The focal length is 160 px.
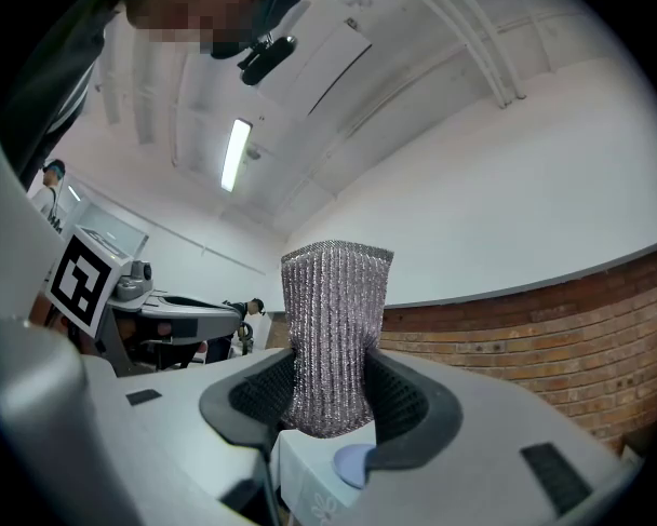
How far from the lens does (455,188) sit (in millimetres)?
871

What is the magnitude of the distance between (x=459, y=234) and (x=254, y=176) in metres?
2.741

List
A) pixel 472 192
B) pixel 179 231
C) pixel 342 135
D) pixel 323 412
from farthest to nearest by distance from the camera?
pixel 179 231 > pixel 342 135 > pixel 472 192 > pixel 323 412

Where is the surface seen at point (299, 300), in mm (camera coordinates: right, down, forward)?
(-17, 23, 96)

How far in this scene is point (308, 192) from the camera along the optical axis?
2454mm

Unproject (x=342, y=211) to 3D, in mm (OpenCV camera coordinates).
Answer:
(170, -658, 2013)

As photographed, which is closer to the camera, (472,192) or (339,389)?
(339,389)

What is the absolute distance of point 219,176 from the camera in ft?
7.738

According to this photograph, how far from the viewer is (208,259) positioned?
2296 millimetres

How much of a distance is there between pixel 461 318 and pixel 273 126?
8.577 feet

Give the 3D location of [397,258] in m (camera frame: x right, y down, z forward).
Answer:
(0.466, -0.031, 1.060)

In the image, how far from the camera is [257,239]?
2.937 metres

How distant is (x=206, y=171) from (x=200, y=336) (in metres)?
3.394

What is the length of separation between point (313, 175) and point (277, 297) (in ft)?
6.254

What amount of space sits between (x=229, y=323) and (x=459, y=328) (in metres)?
0.994

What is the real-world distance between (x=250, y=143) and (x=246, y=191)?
91.1 cm

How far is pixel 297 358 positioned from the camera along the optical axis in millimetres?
90

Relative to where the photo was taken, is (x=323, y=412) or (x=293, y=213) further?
(x=293, y=213)

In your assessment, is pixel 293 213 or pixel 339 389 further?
pixel 293 213

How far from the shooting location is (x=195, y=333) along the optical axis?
116 mm

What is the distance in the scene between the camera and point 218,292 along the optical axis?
2.278 meters

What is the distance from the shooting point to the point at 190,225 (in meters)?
2.221

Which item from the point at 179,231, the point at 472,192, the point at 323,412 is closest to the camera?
the point at 323,412
